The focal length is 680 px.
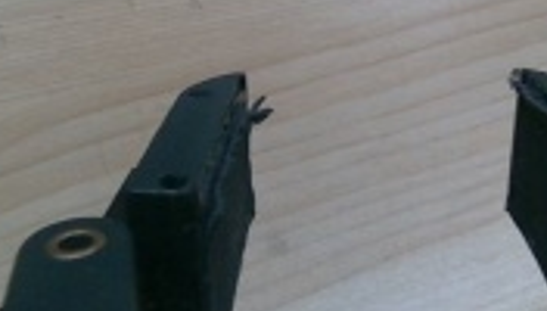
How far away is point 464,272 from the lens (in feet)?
0.60

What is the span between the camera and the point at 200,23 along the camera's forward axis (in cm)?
22.7

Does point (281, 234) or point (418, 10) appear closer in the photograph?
point (281, 234)

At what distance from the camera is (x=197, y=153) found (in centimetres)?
8.2

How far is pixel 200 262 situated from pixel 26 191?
12.9cm

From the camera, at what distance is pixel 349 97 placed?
0.696 ft

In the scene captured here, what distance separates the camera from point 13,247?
0.18 metres

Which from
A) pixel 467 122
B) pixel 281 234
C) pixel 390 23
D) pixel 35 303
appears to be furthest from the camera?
pixel 390 23

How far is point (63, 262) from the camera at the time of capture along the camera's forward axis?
0.226ft

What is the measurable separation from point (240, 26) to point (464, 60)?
76 mm

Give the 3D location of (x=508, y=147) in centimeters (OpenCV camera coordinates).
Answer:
(7.2, -0.2, 20.4)

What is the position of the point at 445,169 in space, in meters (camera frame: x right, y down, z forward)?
(0.051, 0.004, 0.199)

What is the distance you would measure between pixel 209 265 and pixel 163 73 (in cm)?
14.5

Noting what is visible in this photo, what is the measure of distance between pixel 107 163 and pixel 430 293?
0.10 metres

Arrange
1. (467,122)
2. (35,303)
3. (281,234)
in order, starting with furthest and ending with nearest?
1. (467,122)
2. (281,234)
3. (35,303)

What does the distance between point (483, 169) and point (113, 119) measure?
11.1cm

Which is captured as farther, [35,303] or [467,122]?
[467,122]

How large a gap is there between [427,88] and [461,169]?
0.101 ft

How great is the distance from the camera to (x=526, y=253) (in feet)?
0.61

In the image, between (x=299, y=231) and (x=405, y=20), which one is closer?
(x=299, y=231)

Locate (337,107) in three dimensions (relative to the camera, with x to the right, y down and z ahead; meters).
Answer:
(0.020, -0.015, 0.210)

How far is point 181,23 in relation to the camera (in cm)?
22.7

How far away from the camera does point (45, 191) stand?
19.2 centimetres
